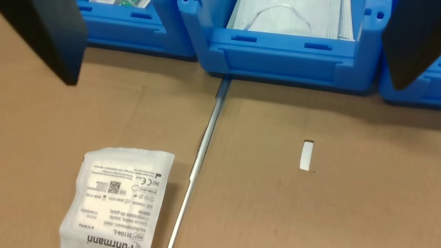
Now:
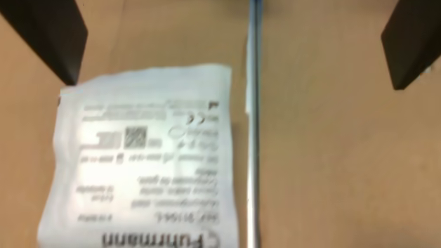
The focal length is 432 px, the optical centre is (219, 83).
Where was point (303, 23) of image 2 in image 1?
[243, 124]
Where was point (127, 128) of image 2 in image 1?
[111, 182]
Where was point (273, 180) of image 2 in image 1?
[191, 222]
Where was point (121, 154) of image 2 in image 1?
[105, 195]
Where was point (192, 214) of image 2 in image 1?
[131, 234]
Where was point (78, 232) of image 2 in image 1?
[77, 232]
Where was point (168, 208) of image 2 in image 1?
[121, 228]
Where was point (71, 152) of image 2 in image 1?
[83, 189]
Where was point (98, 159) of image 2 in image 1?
[94, 196]
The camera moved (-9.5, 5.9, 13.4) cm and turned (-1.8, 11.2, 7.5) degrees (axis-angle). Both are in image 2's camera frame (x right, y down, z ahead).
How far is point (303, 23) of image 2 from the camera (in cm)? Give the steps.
Same point in image 1: (243, 124)
Lens distortion: small
With the camera's turn undone = (243, 124) rotated by (1.8, -11.2, -7.5) degrees = (163, 113)
Shift in x = 163 - 303 = -140 px
Pixels from centre = 163 - 219 = -56 px
Depth = (focal length * move right - pixels from centre * move ahead) / shift = (432 * (-9.5) - (-56) * 13.4) / (-140) = (-4104 - (-750.4)) / (-140) = -3353.6 / (-140) = 24.0 cm
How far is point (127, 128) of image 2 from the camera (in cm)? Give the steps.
Same point in image 1: (111, 182)
Lens distortion: small
With the camera's turn undone = (111, 182) rotated by (1.8, -11.2, -7.5) degrees = (31, 194)
Shift in x = 31 - 127 = -96 px
Pixels from centre = 31 - 219 = -188 px
Depth = (focal length * move right - pixels from centre * move ahead) / shift = (432 * (-9.5) - (-188) * 13.4) / (-96) = (-4104 - (-2519.2)) / (-96) = -1584.8 / (-96) = 16.5 cm
